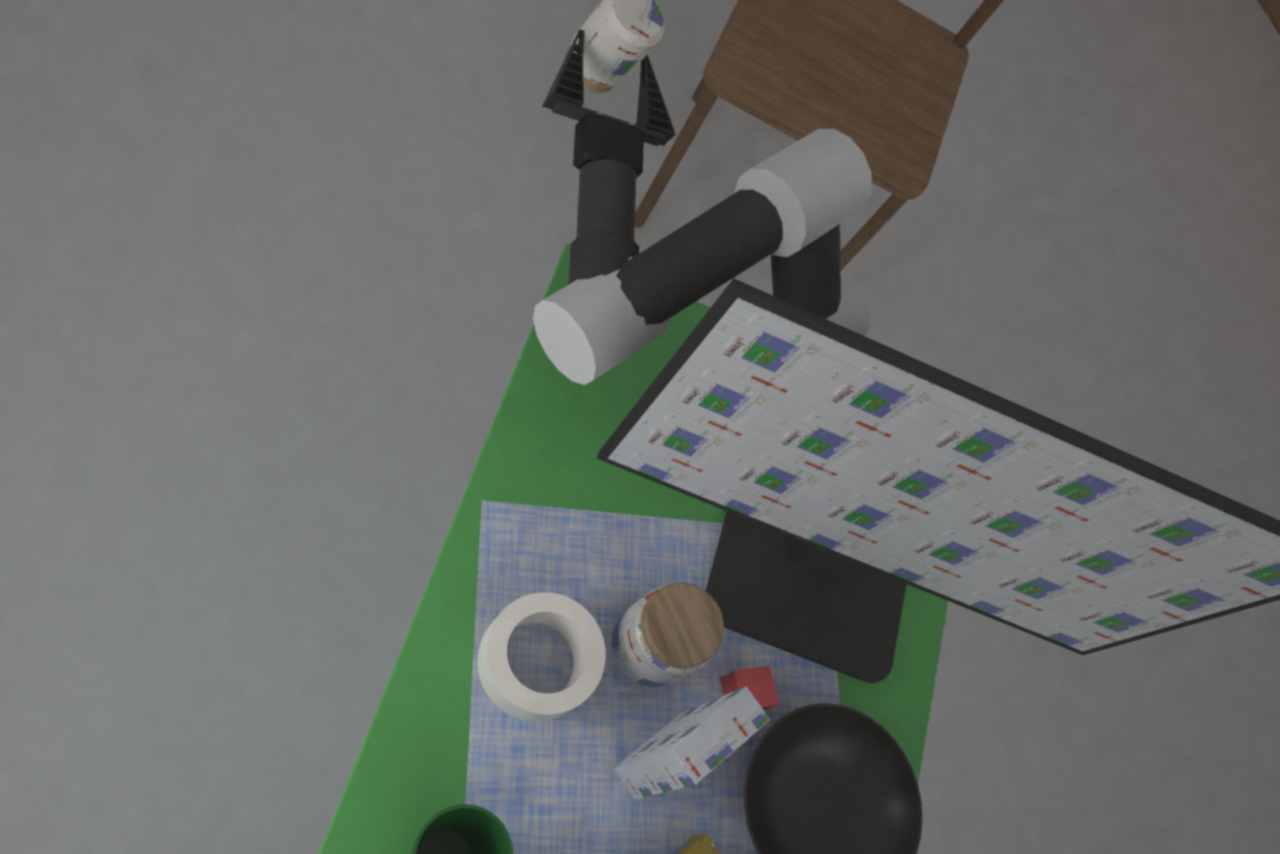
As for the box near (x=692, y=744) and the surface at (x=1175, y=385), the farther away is the surface at (x=1175, y=385).
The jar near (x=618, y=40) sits 101.6 centimetres from the camera.
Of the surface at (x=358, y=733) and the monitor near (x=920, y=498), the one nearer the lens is the monitor near (x=920, y=498).
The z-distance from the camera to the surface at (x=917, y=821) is 106.3 centimetres.
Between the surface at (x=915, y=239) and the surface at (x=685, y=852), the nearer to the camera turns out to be the surface at (x=685, y=852).
